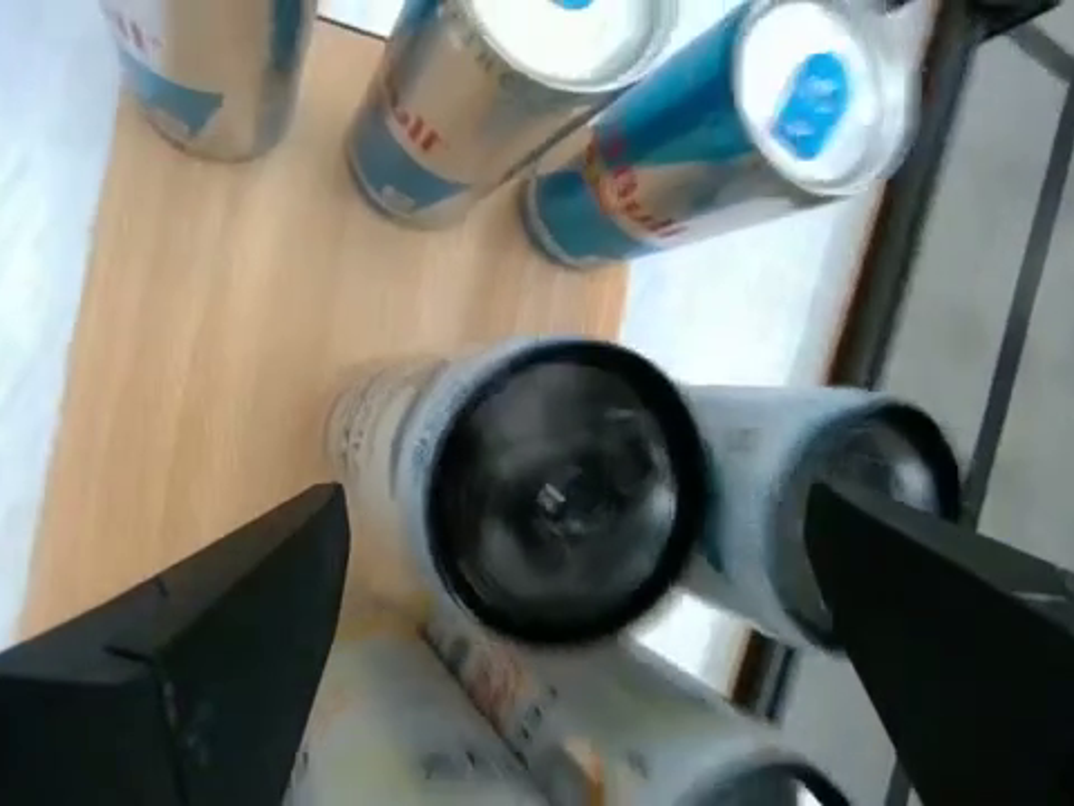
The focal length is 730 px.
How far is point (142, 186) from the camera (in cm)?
23.9
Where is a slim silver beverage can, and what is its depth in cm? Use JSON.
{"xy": [209, 52], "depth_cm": 16.7}
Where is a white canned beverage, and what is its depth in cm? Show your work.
Pixel: (517, 448)
Edge pixels: (495, 347), (552, 644)
Size in pixels = sqrt((552 - 495)^2 + (644 - 347)^2) = 302 px
True size: about 5.2 cm
Distance from the camera = focal length * true size / size in pixels = 730 * 5.2 / 302 = 12.6 cm
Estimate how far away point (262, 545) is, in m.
0.081
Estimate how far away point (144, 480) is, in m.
0.242
